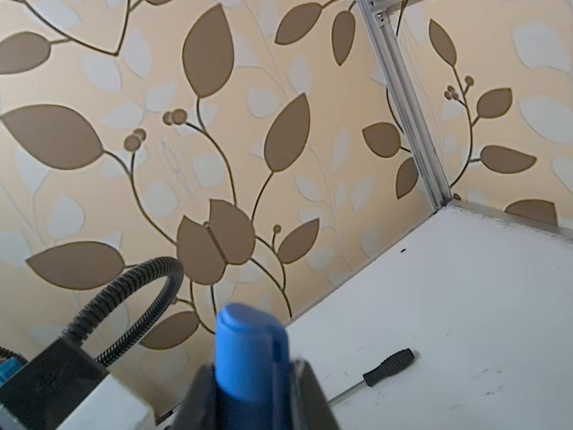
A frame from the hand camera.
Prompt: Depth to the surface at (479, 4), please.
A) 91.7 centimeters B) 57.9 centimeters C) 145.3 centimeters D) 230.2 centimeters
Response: B)

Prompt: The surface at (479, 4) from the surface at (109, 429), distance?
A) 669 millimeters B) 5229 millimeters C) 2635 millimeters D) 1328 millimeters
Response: A)

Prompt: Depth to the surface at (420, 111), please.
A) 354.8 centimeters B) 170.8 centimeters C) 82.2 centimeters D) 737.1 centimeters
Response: C)

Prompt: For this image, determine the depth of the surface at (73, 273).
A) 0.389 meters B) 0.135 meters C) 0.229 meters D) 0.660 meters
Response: D)

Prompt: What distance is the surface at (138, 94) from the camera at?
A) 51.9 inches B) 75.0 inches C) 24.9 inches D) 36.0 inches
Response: C)

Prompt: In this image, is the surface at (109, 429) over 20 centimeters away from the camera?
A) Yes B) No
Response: B)

